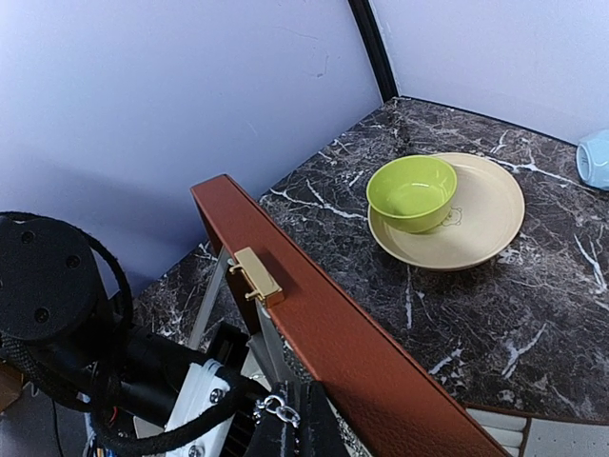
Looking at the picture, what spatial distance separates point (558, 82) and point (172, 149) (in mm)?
629

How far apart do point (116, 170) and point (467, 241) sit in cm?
52.5

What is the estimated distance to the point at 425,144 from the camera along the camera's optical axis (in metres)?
0.502

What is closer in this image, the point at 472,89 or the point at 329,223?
the point at 329,223

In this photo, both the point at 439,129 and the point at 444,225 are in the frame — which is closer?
the point at 444,225

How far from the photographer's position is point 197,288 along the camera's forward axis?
0.485 m

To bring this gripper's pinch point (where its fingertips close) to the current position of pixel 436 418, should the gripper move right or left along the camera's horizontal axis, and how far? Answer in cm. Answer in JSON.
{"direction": "right", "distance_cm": 4.1}

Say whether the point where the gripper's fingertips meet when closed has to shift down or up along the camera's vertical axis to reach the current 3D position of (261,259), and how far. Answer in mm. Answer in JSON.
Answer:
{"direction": "up", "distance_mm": 39}

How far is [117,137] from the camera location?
0.456 meters

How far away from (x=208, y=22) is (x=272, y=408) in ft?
1.826

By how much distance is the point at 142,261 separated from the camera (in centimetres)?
56.7

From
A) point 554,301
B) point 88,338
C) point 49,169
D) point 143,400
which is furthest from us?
point 49,169

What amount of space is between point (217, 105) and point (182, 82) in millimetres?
76

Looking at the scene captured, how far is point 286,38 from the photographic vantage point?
533 millimetres

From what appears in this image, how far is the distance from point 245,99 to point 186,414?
529mm

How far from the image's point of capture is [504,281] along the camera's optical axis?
0.296m

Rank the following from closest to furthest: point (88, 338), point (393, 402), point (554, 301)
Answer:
point (393, 402) < point (88, 338) < point (554, 301)

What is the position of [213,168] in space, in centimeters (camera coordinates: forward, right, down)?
(57.2, -14.9, -10.9)

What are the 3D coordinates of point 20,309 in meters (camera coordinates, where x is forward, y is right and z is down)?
(0.093, -0.108, 0.031)

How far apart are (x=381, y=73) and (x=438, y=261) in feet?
1.630

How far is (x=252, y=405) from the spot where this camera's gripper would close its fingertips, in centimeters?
2.7

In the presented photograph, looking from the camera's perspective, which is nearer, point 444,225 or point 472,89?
point 444,225

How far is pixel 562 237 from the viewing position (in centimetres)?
29.1

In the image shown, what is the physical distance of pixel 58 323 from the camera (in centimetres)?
9.8

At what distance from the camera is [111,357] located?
14.5 centimetres

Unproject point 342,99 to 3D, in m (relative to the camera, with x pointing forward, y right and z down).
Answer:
(0.654, 0.098, -0.276)

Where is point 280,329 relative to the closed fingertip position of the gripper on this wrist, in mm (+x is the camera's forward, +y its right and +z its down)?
(21, -6, -15)
